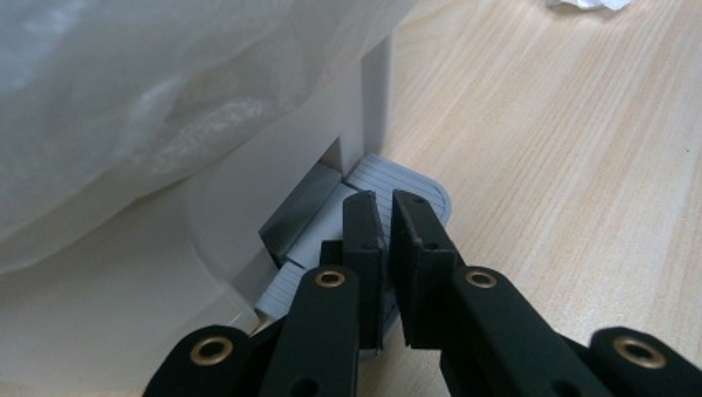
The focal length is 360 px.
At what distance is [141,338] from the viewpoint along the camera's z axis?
0.062m

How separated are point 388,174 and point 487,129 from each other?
0.063m

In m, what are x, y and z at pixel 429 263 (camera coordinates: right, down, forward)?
(0.015, 0.013, 0.071)

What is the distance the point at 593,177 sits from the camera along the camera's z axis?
13.6cm

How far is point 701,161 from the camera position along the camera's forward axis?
0.447ft

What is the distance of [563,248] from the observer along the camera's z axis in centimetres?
12.0

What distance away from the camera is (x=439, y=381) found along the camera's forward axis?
0.101 meters

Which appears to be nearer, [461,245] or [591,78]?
[461,245]

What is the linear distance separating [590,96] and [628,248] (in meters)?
0.079

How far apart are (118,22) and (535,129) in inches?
6.32

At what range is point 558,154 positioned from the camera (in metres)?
0.144

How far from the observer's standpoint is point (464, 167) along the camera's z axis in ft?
0.475

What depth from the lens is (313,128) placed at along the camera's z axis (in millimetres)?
82

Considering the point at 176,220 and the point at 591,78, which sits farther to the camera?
the point at 591,78

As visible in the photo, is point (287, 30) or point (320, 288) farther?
point (320, 288)

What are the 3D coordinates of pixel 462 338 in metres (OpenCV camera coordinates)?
(0.020, 0.024, 0.063)

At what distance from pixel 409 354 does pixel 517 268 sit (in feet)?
0.151
